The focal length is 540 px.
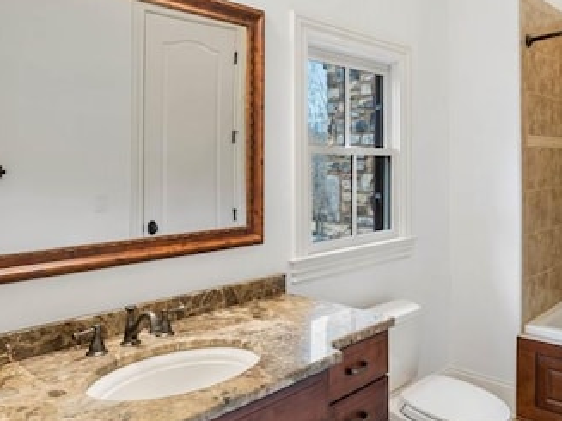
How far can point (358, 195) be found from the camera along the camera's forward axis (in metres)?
2.63

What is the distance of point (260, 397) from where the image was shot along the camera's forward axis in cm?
136

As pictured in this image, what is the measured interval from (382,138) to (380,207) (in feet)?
1.15

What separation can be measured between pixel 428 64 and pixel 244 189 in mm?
1373

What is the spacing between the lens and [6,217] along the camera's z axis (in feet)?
5.17

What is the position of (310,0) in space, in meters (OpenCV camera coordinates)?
(0.12, -0.86, 2.18)

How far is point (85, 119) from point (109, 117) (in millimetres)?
70

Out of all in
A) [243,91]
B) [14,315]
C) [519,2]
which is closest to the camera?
[14,315]

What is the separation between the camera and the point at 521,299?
2714 mm

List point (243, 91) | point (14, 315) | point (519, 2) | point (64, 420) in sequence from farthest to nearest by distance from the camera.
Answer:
1. point (519, 2)
2. point (243, 91)
3. point (14, 315)
4. point (64, 420)

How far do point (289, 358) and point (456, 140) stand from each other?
1872 mm

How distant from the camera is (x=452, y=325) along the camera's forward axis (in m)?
3.00

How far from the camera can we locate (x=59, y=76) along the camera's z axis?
5.32 ft

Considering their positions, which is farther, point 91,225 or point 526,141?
point 526,141

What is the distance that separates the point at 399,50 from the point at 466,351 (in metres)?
1.67

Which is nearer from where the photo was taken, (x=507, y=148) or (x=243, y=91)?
(x=243, y=91)

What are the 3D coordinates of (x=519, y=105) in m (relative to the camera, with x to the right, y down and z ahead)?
(1.24, -0.54, 2.63)

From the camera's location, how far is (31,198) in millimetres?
1610

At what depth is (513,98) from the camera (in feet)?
8.65

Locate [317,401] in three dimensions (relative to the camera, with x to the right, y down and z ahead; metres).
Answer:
(0.11, 0.51, 1.52)

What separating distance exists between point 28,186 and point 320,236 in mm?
1202

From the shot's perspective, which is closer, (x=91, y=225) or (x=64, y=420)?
(x=64, y=420)

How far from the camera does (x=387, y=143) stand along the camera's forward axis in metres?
2.68
